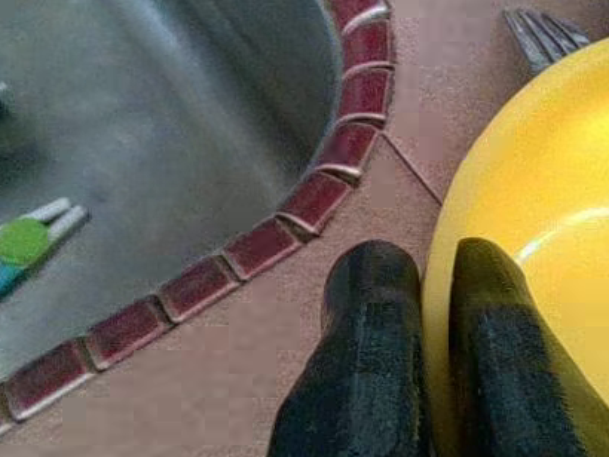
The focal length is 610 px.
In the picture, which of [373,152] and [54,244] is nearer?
[373,152]

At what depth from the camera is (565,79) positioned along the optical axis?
9.9 centimetres

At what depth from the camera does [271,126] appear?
334 mm

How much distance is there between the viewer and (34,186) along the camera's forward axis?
0.357 metres

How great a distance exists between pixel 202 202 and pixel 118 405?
0.674ft

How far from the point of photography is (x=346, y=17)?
20.6 cm

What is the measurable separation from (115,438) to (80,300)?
0.646ft

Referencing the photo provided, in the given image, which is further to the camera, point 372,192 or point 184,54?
point 184,54

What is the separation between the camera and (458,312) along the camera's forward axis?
0.077 m

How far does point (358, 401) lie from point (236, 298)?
98mm

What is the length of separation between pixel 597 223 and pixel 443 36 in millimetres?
89

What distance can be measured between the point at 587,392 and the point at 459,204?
3.4 centimetres

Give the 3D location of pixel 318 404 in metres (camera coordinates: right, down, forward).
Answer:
(0.002, 0.019, 0.065)

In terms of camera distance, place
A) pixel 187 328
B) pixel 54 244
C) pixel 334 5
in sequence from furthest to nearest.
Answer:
pixel 54 244
pixel 334 5
pixel 187 328

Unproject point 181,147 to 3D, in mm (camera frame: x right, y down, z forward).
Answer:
(-70, -47, 359)

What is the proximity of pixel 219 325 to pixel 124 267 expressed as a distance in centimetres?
19.4

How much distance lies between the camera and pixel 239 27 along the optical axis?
302mm

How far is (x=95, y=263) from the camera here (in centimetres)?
33.6

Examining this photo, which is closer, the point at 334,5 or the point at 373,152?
the point at 373,152

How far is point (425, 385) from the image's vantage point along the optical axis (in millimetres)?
71

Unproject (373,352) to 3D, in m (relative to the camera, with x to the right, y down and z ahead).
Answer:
(0.008, 0.014, 0.068)

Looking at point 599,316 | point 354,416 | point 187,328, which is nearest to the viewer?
point 354,416

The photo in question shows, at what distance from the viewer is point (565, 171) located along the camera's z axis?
120 millimetres
